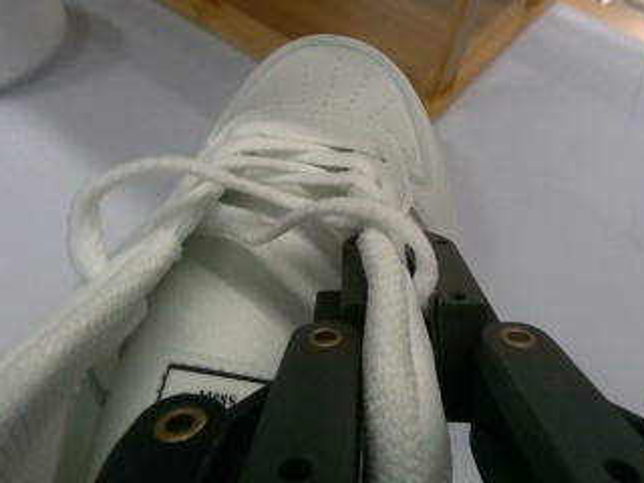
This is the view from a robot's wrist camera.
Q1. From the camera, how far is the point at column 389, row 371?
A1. around 0.066 m

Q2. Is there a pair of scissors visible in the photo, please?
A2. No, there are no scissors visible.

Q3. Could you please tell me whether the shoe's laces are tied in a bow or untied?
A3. Not tied in a bow

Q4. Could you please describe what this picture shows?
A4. A black robotic gripper is holding one of the laces of a white shoe resting on a pale surface, with a wooden object behind it.

